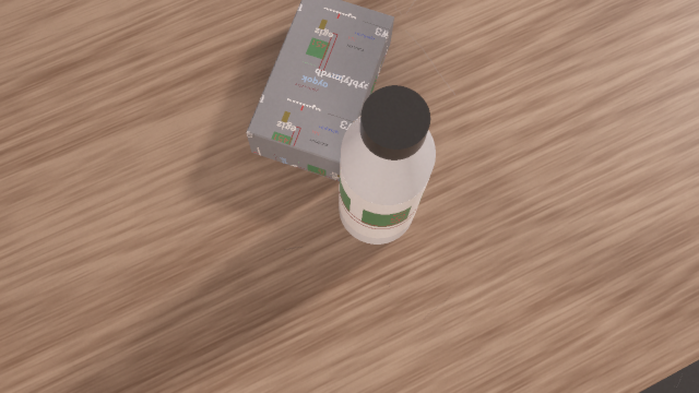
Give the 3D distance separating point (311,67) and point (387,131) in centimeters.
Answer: 13.6
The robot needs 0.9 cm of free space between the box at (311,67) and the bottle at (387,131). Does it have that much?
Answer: No.
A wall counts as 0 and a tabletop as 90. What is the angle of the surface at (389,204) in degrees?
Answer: 0
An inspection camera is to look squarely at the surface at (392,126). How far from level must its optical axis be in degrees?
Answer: 90
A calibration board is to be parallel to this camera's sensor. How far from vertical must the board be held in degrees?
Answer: 72
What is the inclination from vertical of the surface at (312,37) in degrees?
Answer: 90
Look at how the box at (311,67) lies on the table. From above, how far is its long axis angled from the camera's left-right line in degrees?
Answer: 71
